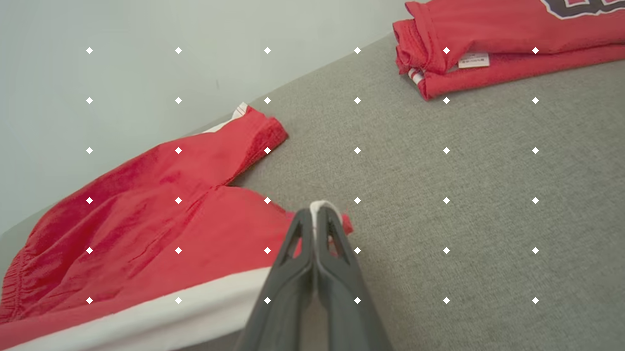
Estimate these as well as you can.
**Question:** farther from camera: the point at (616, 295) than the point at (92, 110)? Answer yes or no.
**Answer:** No.

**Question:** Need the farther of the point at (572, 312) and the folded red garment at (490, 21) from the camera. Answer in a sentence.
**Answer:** Between the point at (572, 312) and the folded red garment at (490, 21), the greater distance from the camera belongs to the folded red garment at (490, 21).

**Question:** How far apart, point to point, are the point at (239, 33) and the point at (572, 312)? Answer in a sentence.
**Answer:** The straight-line distance between the point at (239, 33) and the point at (572, 312) is 598 millimeters.

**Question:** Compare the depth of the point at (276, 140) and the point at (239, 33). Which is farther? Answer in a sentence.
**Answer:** Out of the point at (276, 140) and the point at (239, 33), the one further from the camera is the point at (239, 33).

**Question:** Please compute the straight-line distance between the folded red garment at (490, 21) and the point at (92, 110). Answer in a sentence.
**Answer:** The estimated distance from the point at (92, 110) to the folded red garment at (490, 21) is 699 millimeters.

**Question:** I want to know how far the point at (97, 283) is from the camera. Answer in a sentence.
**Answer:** The point at (97, 283) appears at a camera distance of 255 millimeters.

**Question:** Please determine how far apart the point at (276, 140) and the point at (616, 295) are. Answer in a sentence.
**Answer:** The straight-line distance between the point at (276, 140) and the point at (616, 295) is 275 millimeters.

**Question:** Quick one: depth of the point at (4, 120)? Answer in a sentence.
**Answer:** As far as I can tell, the point at (4, 120) is 627 millimeters from the camera.

